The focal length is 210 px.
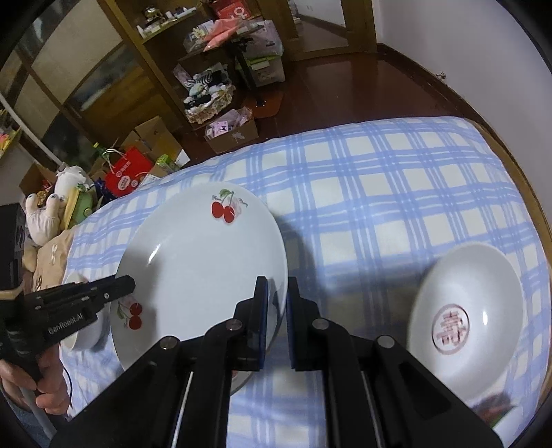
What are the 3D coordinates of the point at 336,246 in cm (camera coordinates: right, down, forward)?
(5.3, 1.6, 17.9)

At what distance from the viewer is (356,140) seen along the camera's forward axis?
8.60 inches

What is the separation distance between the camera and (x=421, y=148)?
7.54 inches

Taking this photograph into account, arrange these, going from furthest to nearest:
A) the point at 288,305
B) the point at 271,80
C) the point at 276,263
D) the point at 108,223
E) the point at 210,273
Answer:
the point at 271,80
the point at 108,223
the point at 210,273
the point at 276,263
the point at 288,305

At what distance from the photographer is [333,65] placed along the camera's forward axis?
3.864ft

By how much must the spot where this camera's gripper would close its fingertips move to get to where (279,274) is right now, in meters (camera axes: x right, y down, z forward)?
(0.001, -0.010, -0.006)

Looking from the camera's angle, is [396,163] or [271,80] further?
[271,80]

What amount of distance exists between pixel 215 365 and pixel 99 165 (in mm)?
1282

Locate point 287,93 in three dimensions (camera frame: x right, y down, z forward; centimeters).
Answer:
(6.9, -80.0, 108.1)

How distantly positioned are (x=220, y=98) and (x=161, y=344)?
3.736 feet

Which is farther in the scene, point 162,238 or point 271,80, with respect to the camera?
point 271,80

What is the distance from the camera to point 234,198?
17.3 cm

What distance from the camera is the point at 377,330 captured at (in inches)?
5.47

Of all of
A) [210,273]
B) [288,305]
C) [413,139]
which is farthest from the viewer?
[413,139]

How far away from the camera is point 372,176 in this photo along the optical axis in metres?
0.194

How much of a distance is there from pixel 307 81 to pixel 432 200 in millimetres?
1315

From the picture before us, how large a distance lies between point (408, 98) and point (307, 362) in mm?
1346

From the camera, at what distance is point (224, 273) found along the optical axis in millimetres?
168

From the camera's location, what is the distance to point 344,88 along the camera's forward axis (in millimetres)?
1008

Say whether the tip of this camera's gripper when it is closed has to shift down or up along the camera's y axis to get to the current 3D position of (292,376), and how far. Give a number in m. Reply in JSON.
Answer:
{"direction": "down", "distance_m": 0.083}

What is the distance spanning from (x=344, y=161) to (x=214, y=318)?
19.7 centimetres

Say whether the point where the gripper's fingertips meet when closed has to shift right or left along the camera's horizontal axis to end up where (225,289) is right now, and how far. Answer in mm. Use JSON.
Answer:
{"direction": "left", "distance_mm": 41}

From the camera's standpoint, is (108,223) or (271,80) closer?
(108,223)

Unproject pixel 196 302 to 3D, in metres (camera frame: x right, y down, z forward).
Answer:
(-0.068, 0.063, 0.166)

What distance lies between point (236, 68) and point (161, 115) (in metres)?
0.537

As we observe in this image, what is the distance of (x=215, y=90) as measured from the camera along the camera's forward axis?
2.983 ft

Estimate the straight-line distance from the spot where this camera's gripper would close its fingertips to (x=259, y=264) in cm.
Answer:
2.8
